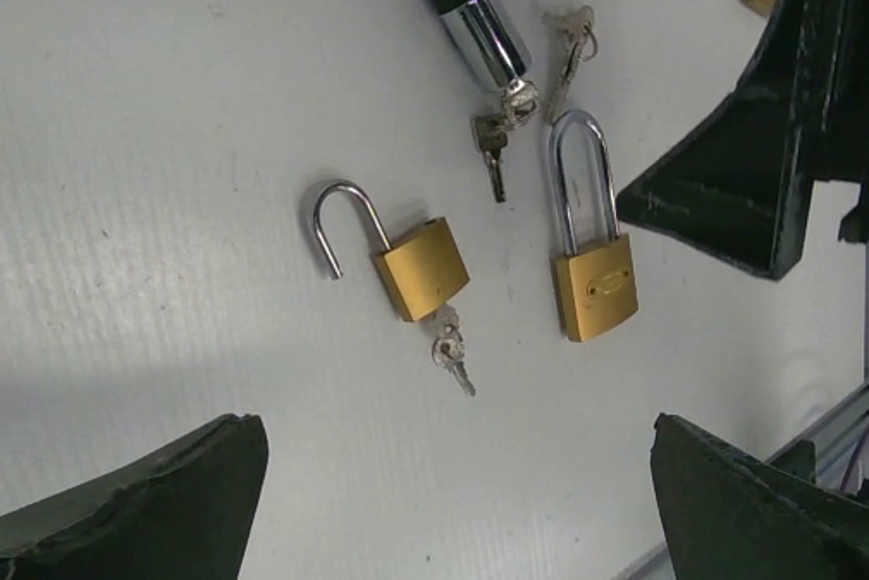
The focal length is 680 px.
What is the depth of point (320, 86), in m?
0.252
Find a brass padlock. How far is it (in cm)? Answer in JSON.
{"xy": [596, 279], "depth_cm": 35.6}
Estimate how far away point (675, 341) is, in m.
0.442
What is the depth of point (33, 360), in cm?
19.4
